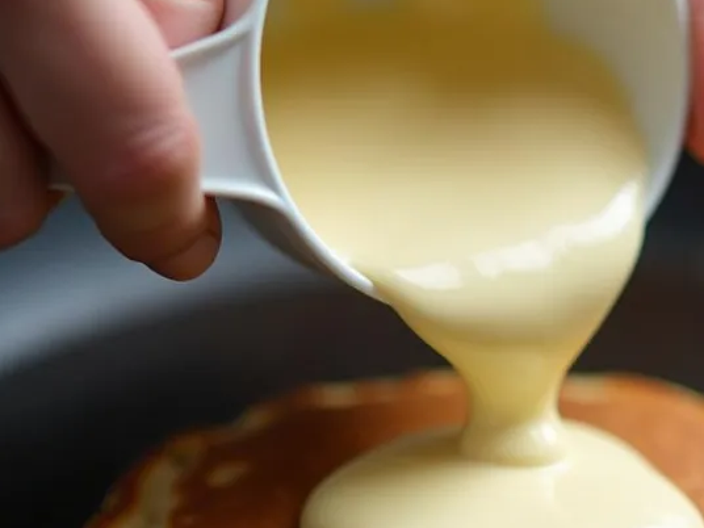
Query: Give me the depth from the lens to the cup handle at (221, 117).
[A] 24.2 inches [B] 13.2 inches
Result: B
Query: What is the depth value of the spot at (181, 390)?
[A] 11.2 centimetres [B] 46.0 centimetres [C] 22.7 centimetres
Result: B
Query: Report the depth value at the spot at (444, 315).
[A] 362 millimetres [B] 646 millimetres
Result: A
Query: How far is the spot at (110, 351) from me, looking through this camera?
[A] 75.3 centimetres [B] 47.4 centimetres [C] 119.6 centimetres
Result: B
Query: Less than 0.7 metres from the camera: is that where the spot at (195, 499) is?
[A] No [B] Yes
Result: B
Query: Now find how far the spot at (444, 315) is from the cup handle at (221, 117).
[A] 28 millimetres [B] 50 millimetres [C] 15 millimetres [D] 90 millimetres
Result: B
